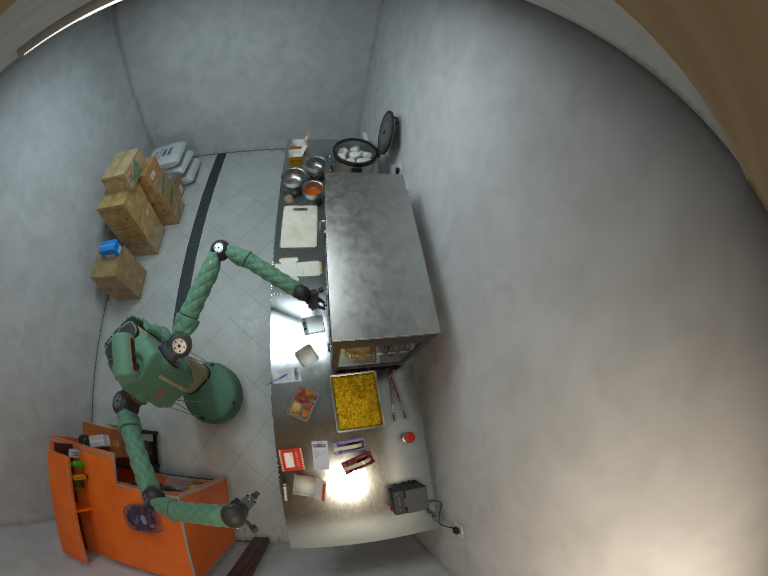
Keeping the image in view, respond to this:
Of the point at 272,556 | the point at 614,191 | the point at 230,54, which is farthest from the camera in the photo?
the point at 230,54

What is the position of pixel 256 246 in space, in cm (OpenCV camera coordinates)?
(-135.7, -44.2, 287.4)

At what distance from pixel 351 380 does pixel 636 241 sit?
4.716ft

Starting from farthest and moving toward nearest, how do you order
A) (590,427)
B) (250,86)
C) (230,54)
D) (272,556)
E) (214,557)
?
(250,86) → (230,54) → (272,556) → (214,557) → (590,427)

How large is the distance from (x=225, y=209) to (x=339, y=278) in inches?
105.91

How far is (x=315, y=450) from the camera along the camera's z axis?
133.6 cm

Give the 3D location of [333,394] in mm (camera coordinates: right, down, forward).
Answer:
(-267, 564, 1454)

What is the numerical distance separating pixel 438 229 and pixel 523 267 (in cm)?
63.1

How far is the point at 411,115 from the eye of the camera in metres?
1.581

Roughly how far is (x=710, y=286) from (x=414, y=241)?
113.3 cm

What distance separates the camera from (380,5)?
203.5 cm

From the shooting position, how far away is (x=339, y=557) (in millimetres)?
1433

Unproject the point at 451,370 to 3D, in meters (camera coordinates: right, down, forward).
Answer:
(0.303, 0.370, 1.246)

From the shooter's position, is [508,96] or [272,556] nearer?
[508,96]

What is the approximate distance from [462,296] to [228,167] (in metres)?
3.680

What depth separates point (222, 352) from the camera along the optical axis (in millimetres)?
2320

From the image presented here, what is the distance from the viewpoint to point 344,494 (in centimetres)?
125.0

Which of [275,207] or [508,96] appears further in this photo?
[275,207]

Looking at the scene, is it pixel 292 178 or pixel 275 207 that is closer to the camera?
pixel 292 178

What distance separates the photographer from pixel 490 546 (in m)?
0.793

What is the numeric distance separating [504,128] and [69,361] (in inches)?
140.99

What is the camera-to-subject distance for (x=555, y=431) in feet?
1.987

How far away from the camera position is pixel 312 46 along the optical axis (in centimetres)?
238.9
